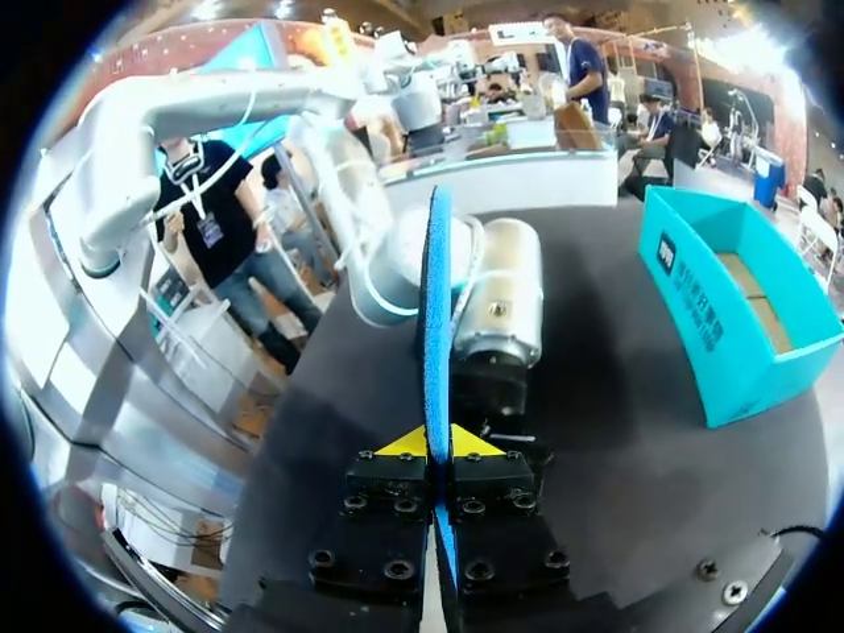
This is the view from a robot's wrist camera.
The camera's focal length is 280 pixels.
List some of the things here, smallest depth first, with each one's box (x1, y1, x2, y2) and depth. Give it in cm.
1. white display counter: [169, 303, 281, 431]; 87.2 cm
2. brown bag: [554, 103, 603, 150]; 88.1 cm
3. white display counter: [382, 149, 618, 215]; 97.0 cm

